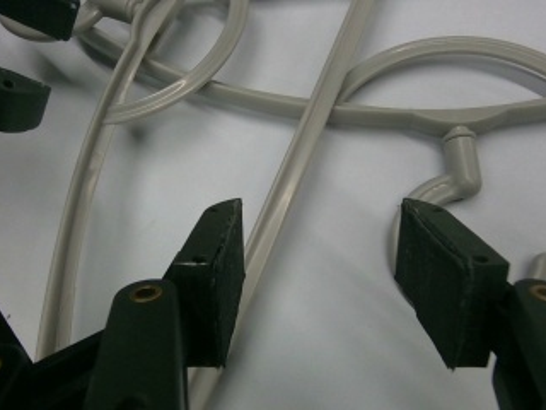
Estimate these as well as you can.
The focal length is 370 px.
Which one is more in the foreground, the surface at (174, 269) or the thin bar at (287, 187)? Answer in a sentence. Depth-wise, of the surface at (174, 269) and the thin bar at (287, 187), the nearer is the surface at (174, 269).
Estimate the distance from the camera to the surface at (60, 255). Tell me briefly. The depth of the surface at (60, 255) is 16.6 cm.
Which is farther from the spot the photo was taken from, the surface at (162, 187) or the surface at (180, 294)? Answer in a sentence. Checking the surface at (162, 187) against the surface at (180, 294), the farther from the camera turns out to be the surface at (162, 187).
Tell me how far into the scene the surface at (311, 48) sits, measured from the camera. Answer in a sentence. From the viewpoint of this photo, the surface at (311, 48) is 19.5 cm away.
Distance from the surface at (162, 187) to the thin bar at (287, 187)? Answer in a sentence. The real-world distance between the thin bar at (287, 187) and the surface at (162, 187) is approximately 5.9 cm.
